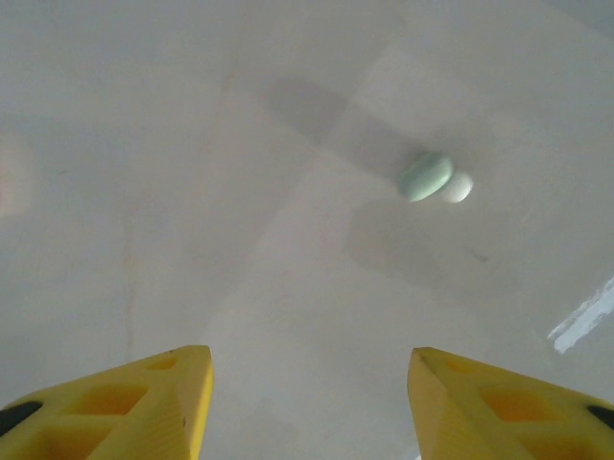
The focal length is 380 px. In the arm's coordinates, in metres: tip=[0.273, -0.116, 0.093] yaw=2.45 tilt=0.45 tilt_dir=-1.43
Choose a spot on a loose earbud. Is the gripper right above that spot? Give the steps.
Loose earbud: at (426, 176)
Where the gripper would land: (370, 278)
Gap right in the picture ≈ 0.020 m
Gap up in the picture ≈ 0.044 m
Picture right, in the arm's axes = (cos(yaw), sin(yaw)) = (cos(2.45), sin(2.45)) = (-0.770, 0.638)
Picture up, in the arm's axes = (-sin(yaw), cos(yaw)) = (-0.638, -0.770)
Move = gap right × picture right + gap up × picture up = 0.020 × (-0.770, 0.638) + 0.044 × (-0.638, -0.770) = (-0.043, -0.021) m
Goal = tip + move = (0.273, -0.116) + (-0.043, -0.021) = (0.230, -0.137) m
Distance to move = √((-0.043)² + (-0.021)²) = 0.048 m
Lined up (within 0.02 m)? 0.048 ≥ 0.02, so no
